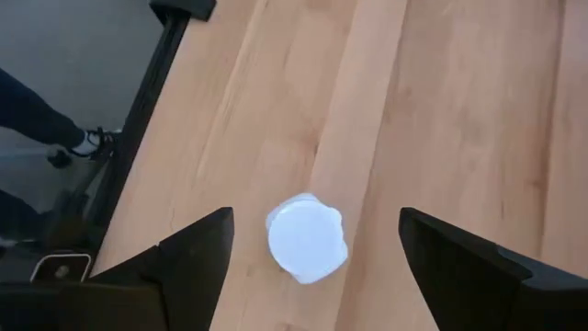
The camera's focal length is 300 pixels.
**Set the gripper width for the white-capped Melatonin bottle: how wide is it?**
Roughly 0.041 meters

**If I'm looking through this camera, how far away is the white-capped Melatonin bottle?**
Roughly 0.153 meters

